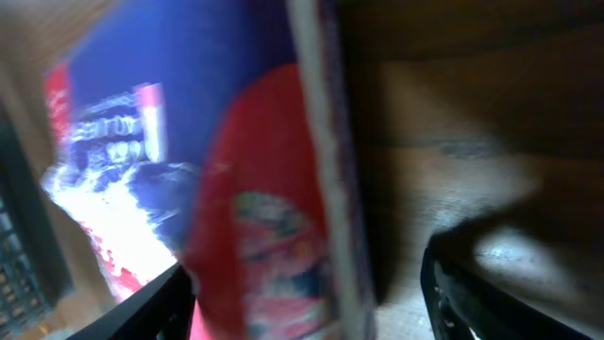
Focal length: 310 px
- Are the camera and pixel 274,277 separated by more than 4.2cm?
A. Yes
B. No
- A
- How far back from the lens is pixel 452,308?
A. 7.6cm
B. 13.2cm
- A
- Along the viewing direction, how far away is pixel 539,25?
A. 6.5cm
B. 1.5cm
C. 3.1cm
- A
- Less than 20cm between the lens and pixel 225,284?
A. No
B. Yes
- B
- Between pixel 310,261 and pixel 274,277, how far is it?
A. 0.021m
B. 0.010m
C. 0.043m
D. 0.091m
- B
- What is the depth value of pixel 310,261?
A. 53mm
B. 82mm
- B
